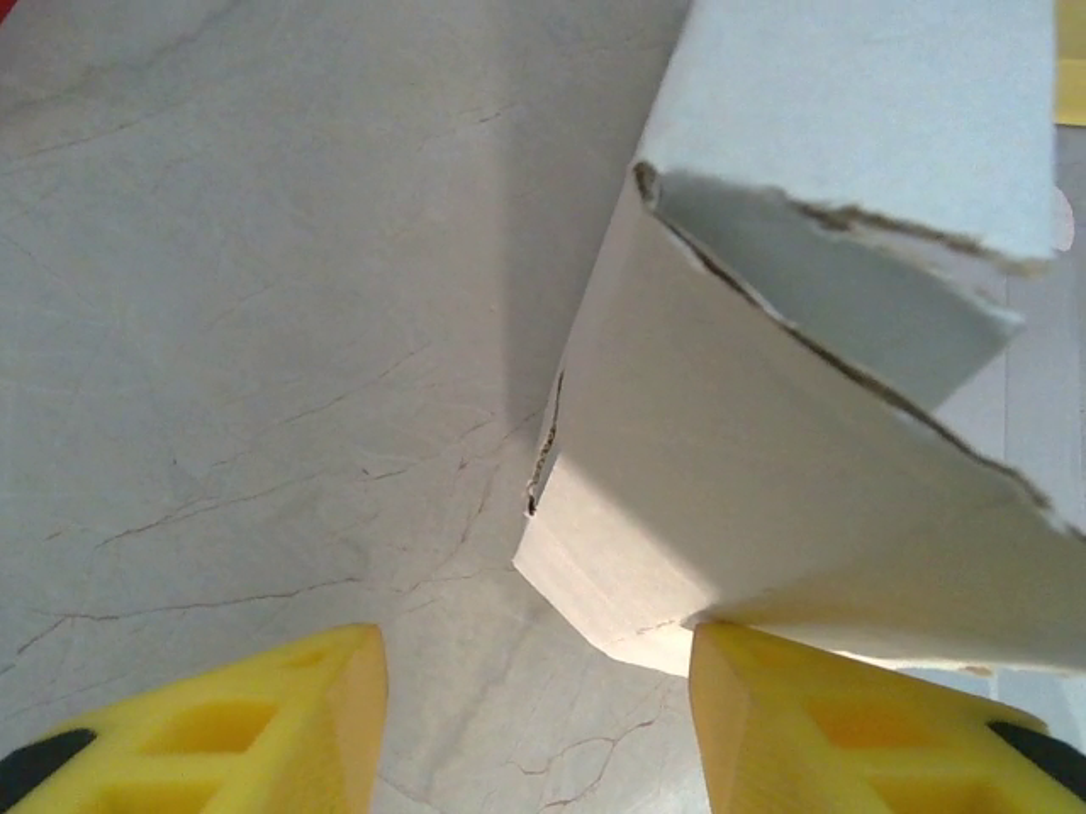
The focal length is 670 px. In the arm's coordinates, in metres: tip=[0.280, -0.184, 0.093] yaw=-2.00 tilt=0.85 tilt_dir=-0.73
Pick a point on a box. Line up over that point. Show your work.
Box: at (762, 441)
Spot straight below the gripper: (438, 656)
Gap right in the picture ≈ 0.006 m
Gap up in the picture ≈ 0.019 m
Picture right, in the arm's axes = (cos(yaw), sin(yaw)) = (cos(-2.00), sin(-2.00)) = (-0.416, -0.909)
Picture up, in the arm's axes = (-sin(yaw), cos(yaw)) = (0.909, -0.416)
Move = gap right · picture right + gap up · picture up = 0.006 · (-0.416, -0.909) + 0.019 · (0.909, -0.416) = (0.015, -0.013) m
Target = tip + move = (0.280, -0.184) + (0.015, -0.013) = (0.295, -0.197) m
Length of the move = √(0.015² + (-0.013)²) = 0.01985 m
Already lined up (within 0.02 m)? 0.01985 < 0.02, so yes
